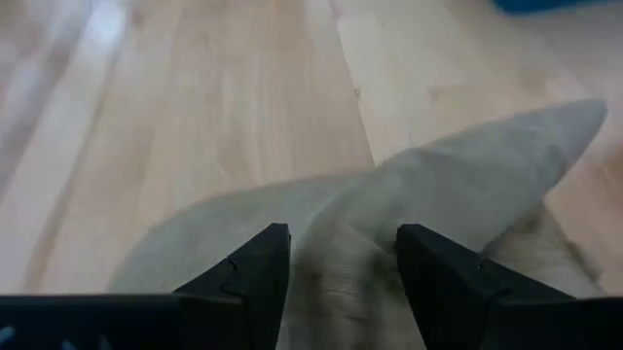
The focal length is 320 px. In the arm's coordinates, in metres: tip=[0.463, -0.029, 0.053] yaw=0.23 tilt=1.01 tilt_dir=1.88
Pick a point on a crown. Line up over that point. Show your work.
Crown: at (467, 185)
Going straight down, the gripper lands at: (348, 270)
Offset right in the picture: about 0.062 m
Offset up in the picture: about 0.039 m
Picture right, in the arm's axes = (cos(yaw), sin(yaw)) = (cos(0.23), sin(0.23)) = (0.974, 0.228)
Picture up, in the arm's axes = (-sin(yaw), cos(yaw)) = (-0.228, 0.974)
Move = offset right * picture right + offset up * picture up = 0.062 * (0.974, 0.228) + 0.039 * (-0.228, 0.974) = (0.051, 0.052) m
Goal = tip + move = (0.463, -0.029) + (0.051, 0.052) = (0.514, 0.023) m
Length of the move = sqrt(0.051^2 + 0.052^2) = 0.073 m
Lined up already (within 0.02 m)? 0.073 >= 0.02, so no
